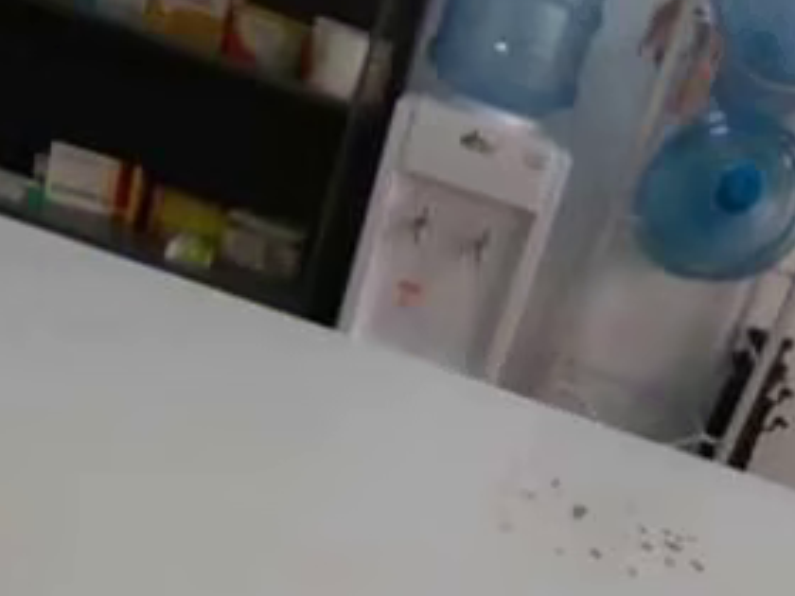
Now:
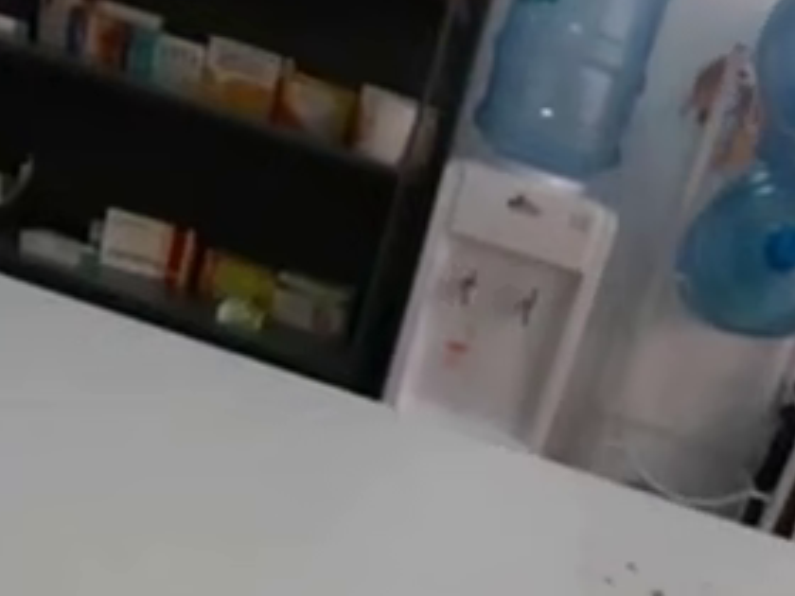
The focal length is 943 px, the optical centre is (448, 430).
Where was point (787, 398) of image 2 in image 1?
[740, 344]
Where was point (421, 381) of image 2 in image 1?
[374, 322]
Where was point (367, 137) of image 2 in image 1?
[319, 71]
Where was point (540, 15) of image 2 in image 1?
out of view
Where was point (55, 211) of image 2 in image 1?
out of view
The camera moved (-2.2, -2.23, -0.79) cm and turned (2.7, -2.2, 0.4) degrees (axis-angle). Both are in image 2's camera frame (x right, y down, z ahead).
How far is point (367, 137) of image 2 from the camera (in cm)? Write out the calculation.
Same point in image 1: (319, 71)
Lens distortion: small
With the camera's turn undone = (319, 71) rotated by (-2.7, 2.2, -0.4) degrees = (355, 123)
Shift in y = 123 - 137 = -14 px
Pixels from centre = 123 - 430 = -307 px
Depth = (focal length * move down - pixels from centre * move ahead) / shift = (943 * (-2.23) - (-307) * (-0.79)) / (-14) = (-2102.89 - 242.53) / (-14) = -2345.42 / (-14) = 167.5 cm
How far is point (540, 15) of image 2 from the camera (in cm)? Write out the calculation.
Same point in image 1: out of view, so can't triangulate
Depth ~ 146.6 cm
